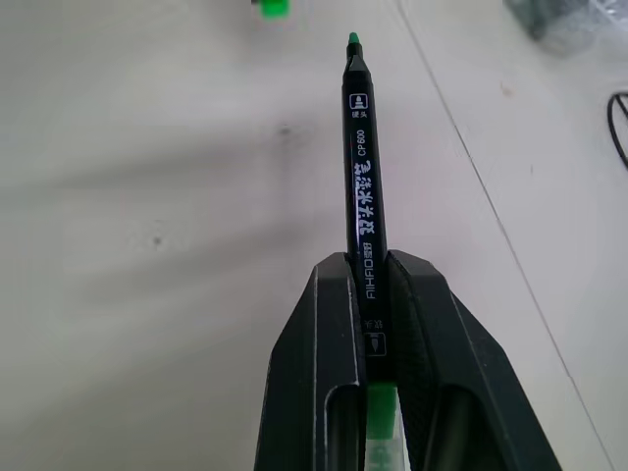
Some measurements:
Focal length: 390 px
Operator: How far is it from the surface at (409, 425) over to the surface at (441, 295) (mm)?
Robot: Approx. 24 mm.
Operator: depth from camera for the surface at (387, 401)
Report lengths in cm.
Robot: Approx. 8.0 cm.
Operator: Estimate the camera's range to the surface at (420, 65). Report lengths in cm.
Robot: Approx. 27.2 cm.
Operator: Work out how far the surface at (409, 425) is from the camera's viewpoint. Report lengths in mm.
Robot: Approx. 70 mm.
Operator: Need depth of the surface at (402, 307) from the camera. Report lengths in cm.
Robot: Approx. 7.4 cm.
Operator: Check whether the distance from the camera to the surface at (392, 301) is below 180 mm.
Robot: Yes.
